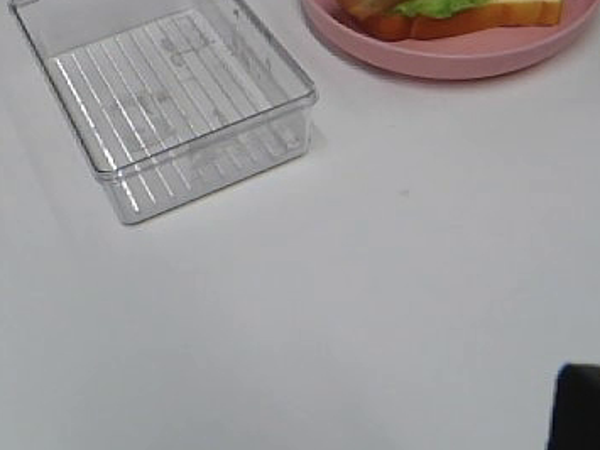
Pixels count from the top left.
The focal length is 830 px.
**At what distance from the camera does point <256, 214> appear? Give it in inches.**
Around 18.6 inches.

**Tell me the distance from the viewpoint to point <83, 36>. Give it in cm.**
Approximately 57.4 centimeters.

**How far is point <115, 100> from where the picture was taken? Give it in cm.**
The camera is 54.0 centimeters from point <115, 100>.

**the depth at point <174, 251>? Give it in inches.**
Point <174, 251> sits about 18.0 inches away.

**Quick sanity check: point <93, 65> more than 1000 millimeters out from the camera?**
nope

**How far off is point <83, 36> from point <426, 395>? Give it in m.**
Best guess: 0.347 meters.

